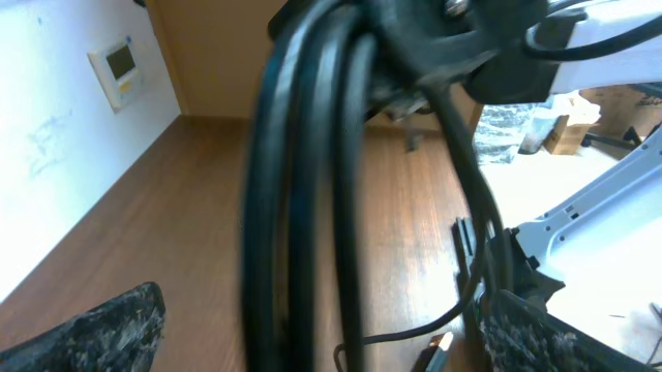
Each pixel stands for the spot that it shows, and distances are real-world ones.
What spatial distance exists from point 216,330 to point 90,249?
311mm

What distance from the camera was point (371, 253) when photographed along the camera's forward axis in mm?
611

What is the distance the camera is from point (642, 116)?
2325mm

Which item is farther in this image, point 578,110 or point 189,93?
point 578,110

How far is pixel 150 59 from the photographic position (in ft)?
2.734

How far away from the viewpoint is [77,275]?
1.872ft

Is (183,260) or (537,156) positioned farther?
(537,156)

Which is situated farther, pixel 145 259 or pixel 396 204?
pixel 396 204

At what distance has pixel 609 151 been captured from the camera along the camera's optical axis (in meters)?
2.438

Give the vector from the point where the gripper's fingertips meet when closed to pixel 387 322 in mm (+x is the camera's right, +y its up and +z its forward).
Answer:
(85, -174, 415)

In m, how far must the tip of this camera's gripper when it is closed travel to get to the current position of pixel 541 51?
0.203

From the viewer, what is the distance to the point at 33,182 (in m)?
0.568

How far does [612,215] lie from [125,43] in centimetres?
92.2

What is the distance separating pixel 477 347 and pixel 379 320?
144mm

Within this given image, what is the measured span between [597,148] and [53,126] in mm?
3113

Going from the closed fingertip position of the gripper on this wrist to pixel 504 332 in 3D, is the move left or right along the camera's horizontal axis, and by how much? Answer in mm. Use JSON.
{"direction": "right", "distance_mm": 46}

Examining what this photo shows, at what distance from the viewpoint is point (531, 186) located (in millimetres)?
2135

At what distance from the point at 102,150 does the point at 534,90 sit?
31.30 inches

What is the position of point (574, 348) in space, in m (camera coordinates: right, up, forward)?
(0.047, -0.031, 0.064)

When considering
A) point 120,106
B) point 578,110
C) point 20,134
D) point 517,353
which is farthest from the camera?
point 578,110

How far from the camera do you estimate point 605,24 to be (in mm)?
210

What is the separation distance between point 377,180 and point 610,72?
55.0cm

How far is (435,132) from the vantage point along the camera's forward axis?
3.026ft

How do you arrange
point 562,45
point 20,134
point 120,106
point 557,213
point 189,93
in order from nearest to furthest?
point 562,45 < point 557,213 < point 20,134 < point 120,106 < point 189,93

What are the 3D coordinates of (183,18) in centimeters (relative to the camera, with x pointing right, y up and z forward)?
(-37.1, 42.2, 83.4)

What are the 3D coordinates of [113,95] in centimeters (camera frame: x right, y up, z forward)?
(-47.2, 19.7, 71.9)

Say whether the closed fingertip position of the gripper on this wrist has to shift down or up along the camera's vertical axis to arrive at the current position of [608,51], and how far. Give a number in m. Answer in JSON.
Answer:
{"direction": "up", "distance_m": 0.120}
